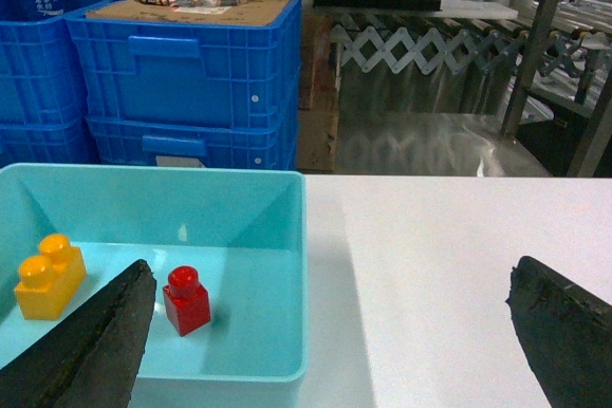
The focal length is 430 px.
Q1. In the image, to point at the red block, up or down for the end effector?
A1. down

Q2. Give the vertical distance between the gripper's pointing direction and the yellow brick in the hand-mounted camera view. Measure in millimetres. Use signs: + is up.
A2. -205

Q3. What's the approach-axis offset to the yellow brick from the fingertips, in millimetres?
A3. 199

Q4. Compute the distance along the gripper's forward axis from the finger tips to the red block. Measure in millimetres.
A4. 181

